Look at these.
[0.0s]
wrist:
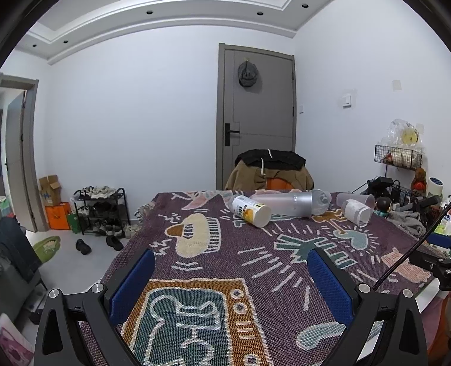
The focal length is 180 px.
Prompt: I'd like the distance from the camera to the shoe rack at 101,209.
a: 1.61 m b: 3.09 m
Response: a

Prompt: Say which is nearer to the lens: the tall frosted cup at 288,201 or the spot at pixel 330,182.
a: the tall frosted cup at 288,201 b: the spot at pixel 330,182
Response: a

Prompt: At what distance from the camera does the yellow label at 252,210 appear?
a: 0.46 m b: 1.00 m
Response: a

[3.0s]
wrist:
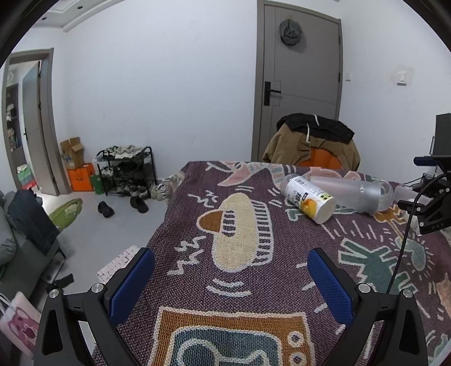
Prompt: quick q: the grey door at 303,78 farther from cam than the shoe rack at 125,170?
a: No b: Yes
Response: a

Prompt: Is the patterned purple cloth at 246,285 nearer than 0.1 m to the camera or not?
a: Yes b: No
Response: b

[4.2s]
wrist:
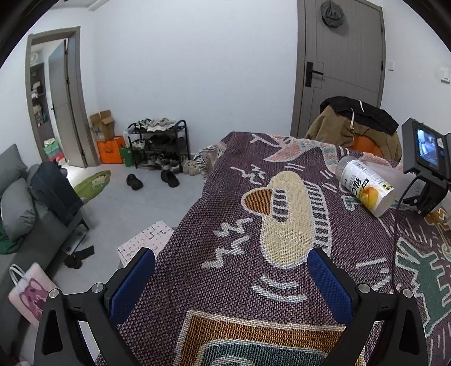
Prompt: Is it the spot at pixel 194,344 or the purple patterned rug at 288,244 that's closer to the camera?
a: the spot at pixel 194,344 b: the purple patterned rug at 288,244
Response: a

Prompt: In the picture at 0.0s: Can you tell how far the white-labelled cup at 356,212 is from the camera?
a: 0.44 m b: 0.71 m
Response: a

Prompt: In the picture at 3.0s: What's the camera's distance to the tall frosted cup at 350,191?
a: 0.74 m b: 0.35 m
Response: b

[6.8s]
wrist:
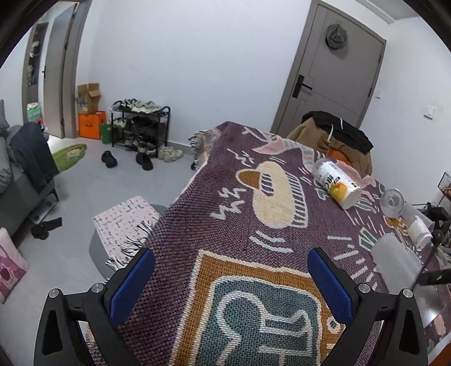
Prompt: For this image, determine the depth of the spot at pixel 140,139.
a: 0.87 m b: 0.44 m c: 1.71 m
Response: c

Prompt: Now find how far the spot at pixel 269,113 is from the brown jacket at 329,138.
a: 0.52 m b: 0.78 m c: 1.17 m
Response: b

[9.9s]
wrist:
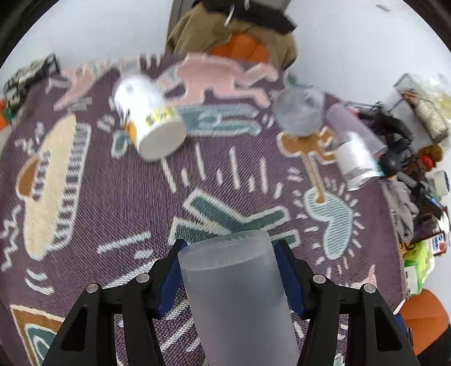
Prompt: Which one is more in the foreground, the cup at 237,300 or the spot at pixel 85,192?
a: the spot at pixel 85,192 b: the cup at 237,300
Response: b

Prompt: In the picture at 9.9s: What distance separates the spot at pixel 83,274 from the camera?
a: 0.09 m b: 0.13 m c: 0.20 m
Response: b

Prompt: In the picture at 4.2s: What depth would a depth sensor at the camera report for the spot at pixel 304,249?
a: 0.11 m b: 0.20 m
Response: b

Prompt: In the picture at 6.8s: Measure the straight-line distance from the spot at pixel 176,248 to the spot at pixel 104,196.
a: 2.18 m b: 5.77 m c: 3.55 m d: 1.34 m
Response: d

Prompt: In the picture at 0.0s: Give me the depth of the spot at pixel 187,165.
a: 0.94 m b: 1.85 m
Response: b

